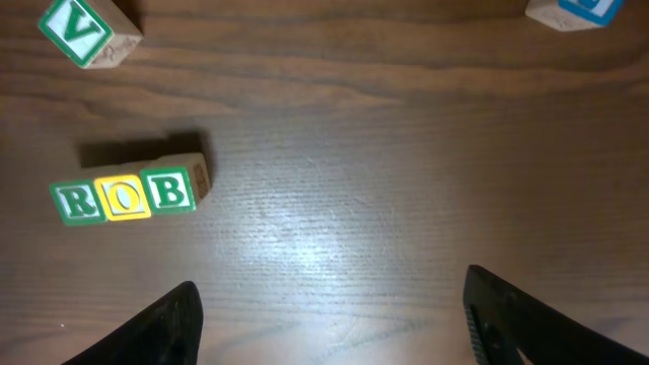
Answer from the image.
Input: Which half of the picture would contain the green block at (75, 197), right or left, after a flip that keeps the left and right edges where they are?
Output: Left
Input: Which way, right or left, should the view swing so the shot moves off the green block at (75, 197) and onto the cube at (174, 175)?
Output: Right
Input: If the cube at (174, 175) were knocked straight sideways toward the closer of the photo's left and right edges, which edge would it head for, left or right?
Output: Left
